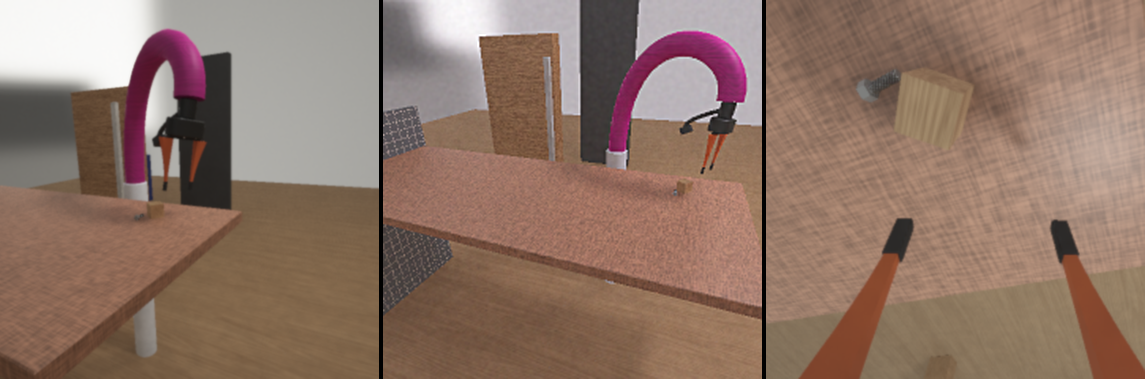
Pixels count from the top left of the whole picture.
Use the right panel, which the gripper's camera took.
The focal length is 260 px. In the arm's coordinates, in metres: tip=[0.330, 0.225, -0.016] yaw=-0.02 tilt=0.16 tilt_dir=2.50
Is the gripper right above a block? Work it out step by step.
Block: pixel (932, 106)
Going straight down, the gripper lands at: (996, 166)
Error right in the picture ≈ -0.033 m
Error up in the picture ≈ 0.051 m
Picture right, in the arm's axes = (cos(yaw), sin(yaw)) = (cos(-0.02), sin(-0.02)) = (1.000, -0.020)
Picture up, in the arm's axes = (-sin(yaw), cos(yaw)) = (0.020, 1.000)
Move = error right × picture right + error up × picture up = -0.033 × (1.000, -0.020) + 0.051 × (0.020, 1.000) = (-0.032, 0.052) m
Goal = tip + move = (0.330, 0.225) + (-0.032, 0.052) = (0.298, 0.277) m
Length of the move = √((-0.032)² + 0.052²) = 0.061 m
Lined up (within 0.02 m)? 0.061 ≥ 0.02, so no
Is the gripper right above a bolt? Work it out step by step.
Bolt: pixel (872, 87)
Going straight down, the gripper lands at: (996, 166)
Error right in the picture ≈ -0.081 m
Error up in the picture ≈ 0.056 m
Picture right, in the arm's axes = (cos(yaw), sin(yaw)) = (cos(-0.02), sin(-0.02)) = (1.000, -0.020)
Picture up, in the arm's axes = (-sin(yaw), cos(yaw)) = (0.020, 1.000)
Move = error right × picture right + error up × picture up = -0.081 × (1.000, -0.020) + 0.056 × (0.020, 1.000) = (-0.080, 0.058) m
Goal = tip + move = (0.330, 0.225) + (-0.080, 0.058) = (0.250, 0.283) m
Length of the move = √((-0.080)² + 0.058²) = 0.099 m
Lined up (within 0.02 m)? 0.099 ≥ 0.02, so no
